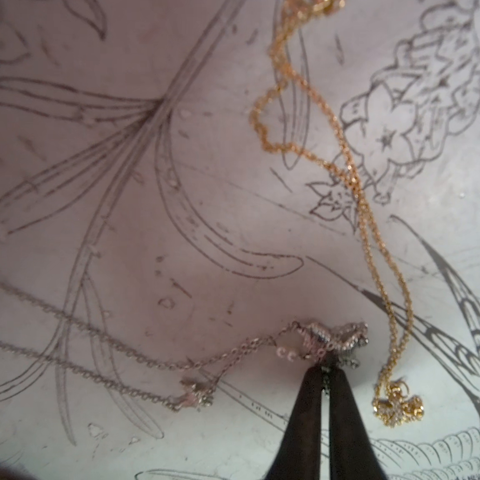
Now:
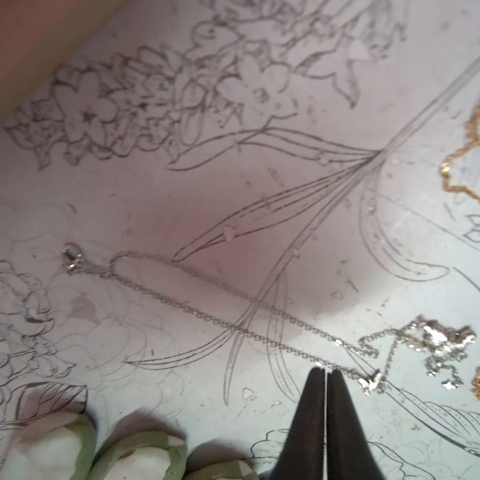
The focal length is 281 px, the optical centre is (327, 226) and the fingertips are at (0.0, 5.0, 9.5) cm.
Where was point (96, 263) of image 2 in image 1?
out of view
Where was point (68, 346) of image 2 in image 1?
out of view
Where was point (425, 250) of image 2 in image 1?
[263, 236]
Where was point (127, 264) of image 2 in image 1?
out of view
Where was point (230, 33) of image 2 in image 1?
out of view
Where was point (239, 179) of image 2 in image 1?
out of view
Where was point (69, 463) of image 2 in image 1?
out of view
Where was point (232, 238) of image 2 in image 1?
[6, 237]
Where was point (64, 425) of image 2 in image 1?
out of view
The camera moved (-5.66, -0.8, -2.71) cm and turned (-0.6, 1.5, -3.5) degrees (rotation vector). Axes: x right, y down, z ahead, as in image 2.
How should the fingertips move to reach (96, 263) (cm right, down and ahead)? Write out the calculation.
Match in image 1: out of view, so can't triangulate
Depth: about 10.5 cm
Right of the camera = (x - centre x) * depth / focal length = (96 - 327) * 10.5 / 281 = -8.6 cm
Down from the camera = (y - centre y) * depth / focal length = (263 - 226) * 10.5 / 281 = 1.4 cm
From the fingertips = (right, down, depth) - fingertips = (-8.6, 1.4, 10.5) - (0.0, 5.0, 9.5) = (-8.6, -3.6, 1.0) cm
Would closing now pinch that exact spot? no
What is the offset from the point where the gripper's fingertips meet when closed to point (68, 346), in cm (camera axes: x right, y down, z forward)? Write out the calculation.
Match in image 1: out of view, so can't triangulate
Depth: about 11.9 cm
Right of the camera: about -11.0 cm
Down from the camera: about 4.8 cm
From the fingertips = (right, down, depth) - fingertips = (-11.0, 4.8, 11.9) - (0.0, 5.0, 9.5) = (-11.0, -0.2, 2.4) cm
Would closing now pinch that exact spot? no
